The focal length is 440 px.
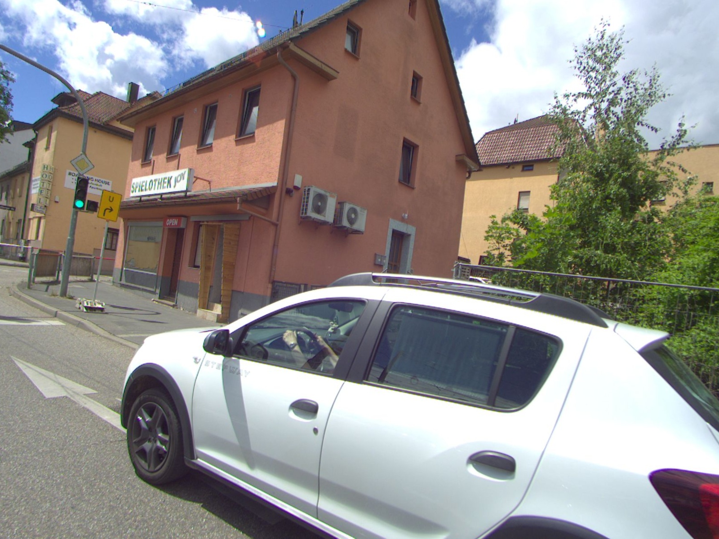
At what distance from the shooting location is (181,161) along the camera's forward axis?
46.2ft

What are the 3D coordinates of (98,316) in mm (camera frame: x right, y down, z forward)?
(-5618, 977, 9304)

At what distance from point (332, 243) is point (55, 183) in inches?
842

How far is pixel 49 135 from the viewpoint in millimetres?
26273

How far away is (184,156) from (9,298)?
6.18 m

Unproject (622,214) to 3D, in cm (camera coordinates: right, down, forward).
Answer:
(452, -90, 786)

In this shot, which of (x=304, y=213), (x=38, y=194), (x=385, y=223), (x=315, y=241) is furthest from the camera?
(x=38, y=194)

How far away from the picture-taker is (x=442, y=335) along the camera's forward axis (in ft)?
7.06

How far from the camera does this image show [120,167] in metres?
27.4

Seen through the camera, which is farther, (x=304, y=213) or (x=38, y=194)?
(x=38, y=194)

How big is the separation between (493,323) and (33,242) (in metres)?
31.5

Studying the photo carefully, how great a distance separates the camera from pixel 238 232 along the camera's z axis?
11350 mm

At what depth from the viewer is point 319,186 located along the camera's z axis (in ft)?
38.1

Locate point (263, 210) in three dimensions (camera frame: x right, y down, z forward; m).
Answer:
(-2.34, -1.36, 10.64)

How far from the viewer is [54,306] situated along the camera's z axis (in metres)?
9.73

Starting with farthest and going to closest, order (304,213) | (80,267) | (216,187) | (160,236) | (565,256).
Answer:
(80,267)
(160,236)
(216,187)
(304,213)
(565,256)

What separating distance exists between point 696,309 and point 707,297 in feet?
0.93

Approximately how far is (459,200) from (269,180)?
8509 millimetres

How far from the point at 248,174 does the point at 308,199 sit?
1938 millimetres

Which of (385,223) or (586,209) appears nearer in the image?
(586,209)

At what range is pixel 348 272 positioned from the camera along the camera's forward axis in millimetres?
12583

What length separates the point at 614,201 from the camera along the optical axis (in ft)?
28.2

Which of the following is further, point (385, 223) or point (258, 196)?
point (385, 223)
